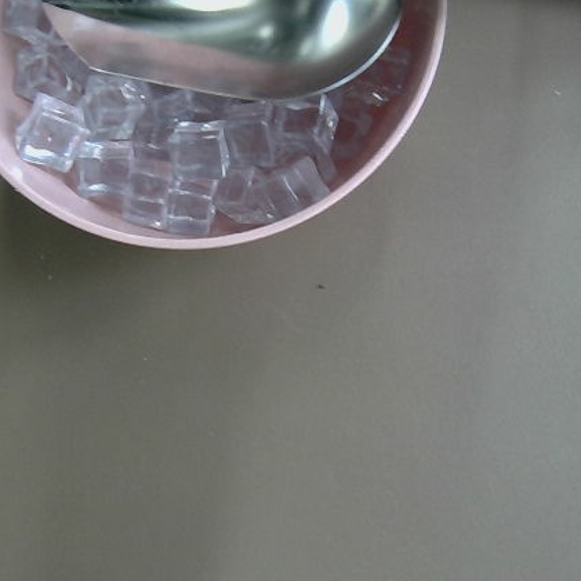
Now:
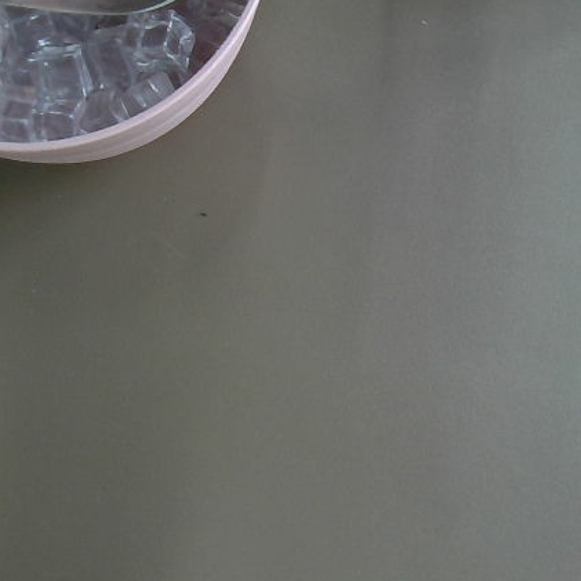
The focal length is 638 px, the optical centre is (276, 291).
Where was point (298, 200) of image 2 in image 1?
[420, 276]
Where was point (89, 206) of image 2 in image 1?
[203, 273]
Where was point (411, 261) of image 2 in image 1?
[536, 345]
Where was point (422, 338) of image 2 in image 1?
[546, 427]
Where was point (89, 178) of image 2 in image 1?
hidden
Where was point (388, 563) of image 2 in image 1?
out of view
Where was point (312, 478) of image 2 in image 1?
[427, 568]
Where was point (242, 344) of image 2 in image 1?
[357, 425]
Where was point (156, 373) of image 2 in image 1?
[269, 451]
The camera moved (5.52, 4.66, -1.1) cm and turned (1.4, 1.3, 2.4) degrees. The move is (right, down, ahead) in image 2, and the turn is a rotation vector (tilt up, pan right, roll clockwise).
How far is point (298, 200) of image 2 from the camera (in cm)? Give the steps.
Match in image 1: (420, 276)
Lens distortion: small
With the camera's turn undone = (420, 276) rotated by (-1.4, -1.3, -2.4) degrees = (404, 286)
Parallax in x = 404 − 298 = 106 px
Pixels from centre = 404 − 276 = 128 px
Depth = (focal length × move right − pixels from centre × move ahead) / parallax = (638 × 5.52 − 128 × (-1.1)) / 106 = (3521.76 − (-140.8)) / 106 = 3662.56 / 106 = 34.6 cm
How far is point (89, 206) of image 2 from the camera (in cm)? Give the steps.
Match in image 1: (203, 273)
Lens distortion: small
With the camera's turn undone = (203, 273) rotated by (-1.4, -1.3, -2.4) degrees = (188, 292)
Parallax in x = 188 − 89 = 99 px
Pixels from centre = 188 − 276 = -88 px
Depth = (focal length × move right − pixels from centre × move ahead) / parallax = (638 × 5.52 − (-88) × (-1.1)) / 99 = (3521.76 − 96.8) / 99 = 3424.96 / 99 = 34.6 cm
